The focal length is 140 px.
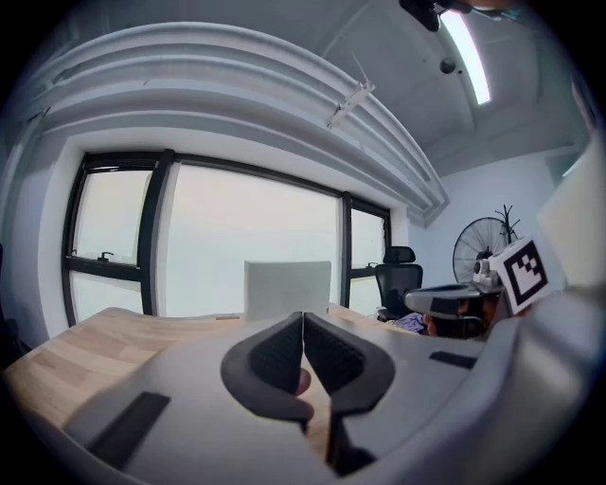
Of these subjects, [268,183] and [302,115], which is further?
[268,183]

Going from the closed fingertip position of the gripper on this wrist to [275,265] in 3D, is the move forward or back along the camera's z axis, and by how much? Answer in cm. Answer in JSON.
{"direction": "forward", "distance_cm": 19.2}

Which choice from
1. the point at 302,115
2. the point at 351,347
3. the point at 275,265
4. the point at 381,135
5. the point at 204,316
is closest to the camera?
the point at 351,347

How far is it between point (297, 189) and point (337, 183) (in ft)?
1.320

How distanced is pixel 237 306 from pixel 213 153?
118.6 cm

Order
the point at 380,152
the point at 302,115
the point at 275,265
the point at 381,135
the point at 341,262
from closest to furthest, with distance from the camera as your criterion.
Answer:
the point at 275,265 < the point at 302,115 < the point at 381,135 < the point at 380,152 < the point at 341,262

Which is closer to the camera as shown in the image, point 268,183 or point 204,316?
point 204,316

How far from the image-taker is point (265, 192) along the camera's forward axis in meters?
1.188

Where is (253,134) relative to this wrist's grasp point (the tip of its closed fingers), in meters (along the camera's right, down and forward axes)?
(-0.335, -0.768, 0.691)

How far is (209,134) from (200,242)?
29.00 inches

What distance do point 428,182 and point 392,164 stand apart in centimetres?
83.1

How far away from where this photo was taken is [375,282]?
173.1cm

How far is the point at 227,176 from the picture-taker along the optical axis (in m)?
1.039

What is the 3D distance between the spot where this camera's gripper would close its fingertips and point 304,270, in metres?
0.241

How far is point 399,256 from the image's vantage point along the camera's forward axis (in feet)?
4.249

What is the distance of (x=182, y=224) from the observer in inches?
33.93

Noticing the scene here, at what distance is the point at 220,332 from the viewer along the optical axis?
48.7 cm

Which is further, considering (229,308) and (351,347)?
(229,308)

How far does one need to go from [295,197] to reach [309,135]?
1.818 ft

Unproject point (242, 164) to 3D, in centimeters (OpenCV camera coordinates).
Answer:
(-48.3, -63.0, 103.6)

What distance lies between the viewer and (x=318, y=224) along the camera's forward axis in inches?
56.08

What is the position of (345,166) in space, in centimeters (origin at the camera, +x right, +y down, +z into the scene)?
(39.1, -69.0, 119.2)

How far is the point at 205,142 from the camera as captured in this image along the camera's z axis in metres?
0.745

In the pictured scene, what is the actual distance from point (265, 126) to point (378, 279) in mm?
1601

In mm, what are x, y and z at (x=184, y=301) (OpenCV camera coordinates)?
(-855, 436, 820)

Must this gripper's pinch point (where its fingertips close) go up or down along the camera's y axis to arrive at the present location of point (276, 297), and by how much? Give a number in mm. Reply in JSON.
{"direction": "down", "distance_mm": 71}

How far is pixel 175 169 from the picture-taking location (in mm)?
815
